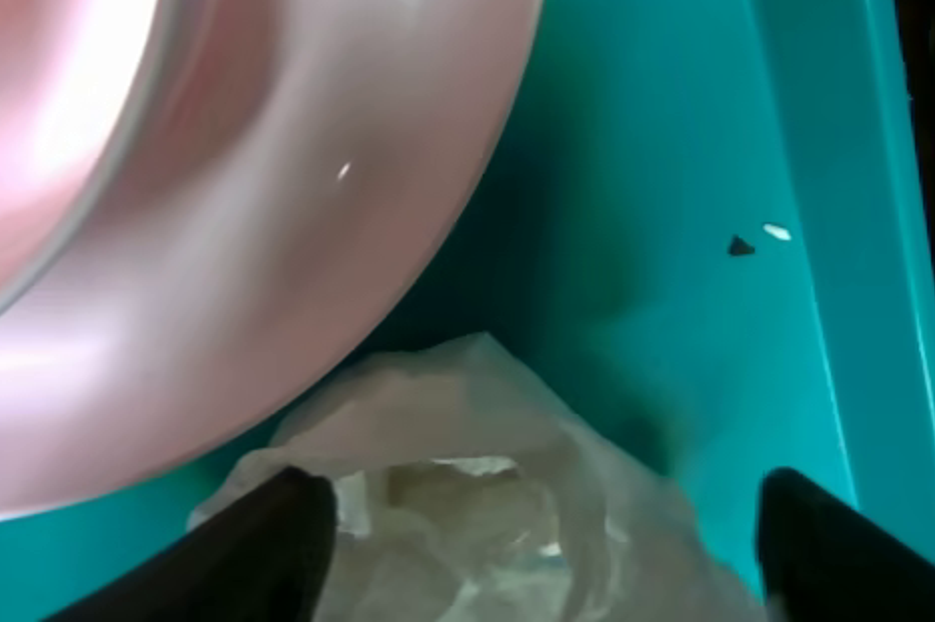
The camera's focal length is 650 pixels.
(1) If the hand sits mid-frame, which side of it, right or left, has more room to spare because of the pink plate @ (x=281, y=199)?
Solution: Right.
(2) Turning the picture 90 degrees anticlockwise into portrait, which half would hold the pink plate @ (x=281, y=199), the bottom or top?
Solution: Bottom.
